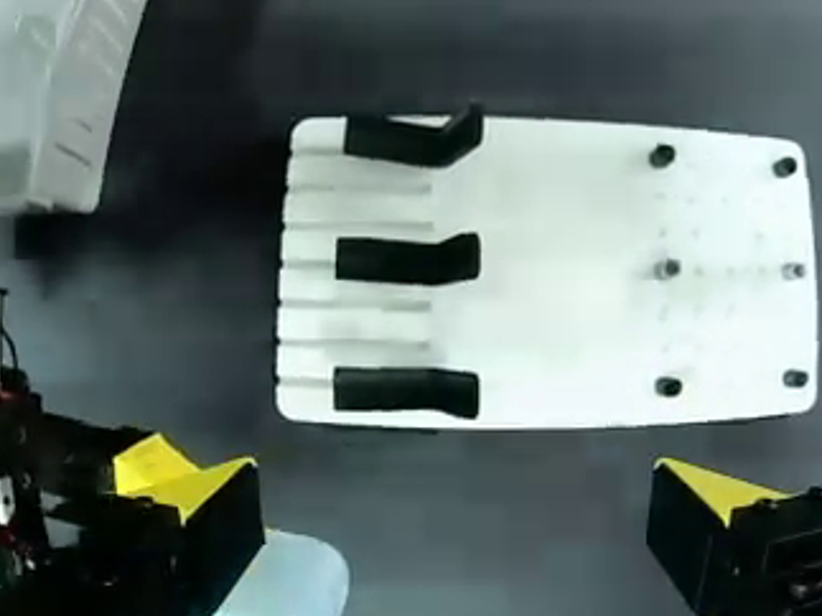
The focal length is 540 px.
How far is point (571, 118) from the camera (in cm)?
28.3
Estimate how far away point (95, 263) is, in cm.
27.5
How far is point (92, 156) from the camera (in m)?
0.267
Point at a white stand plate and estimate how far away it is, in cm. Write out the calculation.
Location: (573, 327)
Opposite edges: (547, 120), (547, 428)
Span in the image = 428 - 120 = 308 px
Actual span: about 16.0 cm
Distance = focal length * actual span / span in the image = 540 * 16.0 / 308 = 28.1 cm
